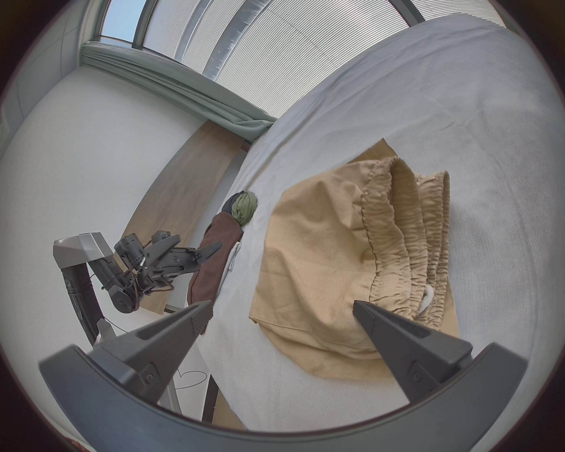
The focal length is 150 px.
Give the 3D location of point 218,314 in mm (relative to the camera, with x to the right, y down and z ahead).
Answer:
(-166, 230, 349)

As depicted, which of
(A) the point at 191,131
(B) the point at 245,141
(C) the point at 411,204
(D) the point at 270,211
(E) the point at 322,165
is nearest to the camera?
(C) the point at 411,204

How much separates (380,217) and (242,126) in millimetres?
1306

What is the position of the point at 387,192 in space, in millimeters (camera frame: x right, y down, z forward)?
(81, -26, 101)

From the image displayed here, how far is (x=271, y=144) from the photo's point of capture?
2.319 ft

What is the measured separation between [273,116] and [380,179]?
131.1 cm

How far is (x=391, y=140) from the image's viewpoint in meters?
0.169

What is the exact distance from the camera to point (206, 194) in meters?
0.976

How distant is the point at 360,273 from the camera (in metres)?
0.115

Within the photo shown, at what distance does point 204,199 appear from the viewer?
963 millimetres

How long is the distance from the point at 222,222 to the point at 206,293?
0.843 feet

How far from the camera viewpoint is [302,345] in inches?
5.02

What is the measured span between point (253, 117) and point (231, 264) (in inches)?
46.18

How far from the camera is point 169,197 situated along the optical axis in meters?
0.825

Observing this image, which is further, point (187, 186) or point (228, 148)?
point (228, 148)

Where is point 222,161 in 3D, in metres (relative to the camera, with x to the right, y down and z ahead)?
(-0.469, -0.514, 1.106)

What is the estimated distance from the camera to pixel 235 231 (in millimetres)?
480

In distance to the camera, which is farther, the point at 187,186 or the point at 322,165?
the point at 187,186

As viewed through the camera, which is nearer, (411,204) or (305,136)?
(411,204)

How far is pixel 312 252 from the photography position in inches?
6.55

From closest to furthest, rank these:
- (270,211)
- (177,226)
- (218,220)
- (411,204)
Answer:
(411,204) → (270,211) → (218,220) → (177,226)

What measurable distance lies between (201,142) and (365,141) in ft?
4.040

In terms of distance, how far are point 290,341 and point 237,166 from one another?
1272mm
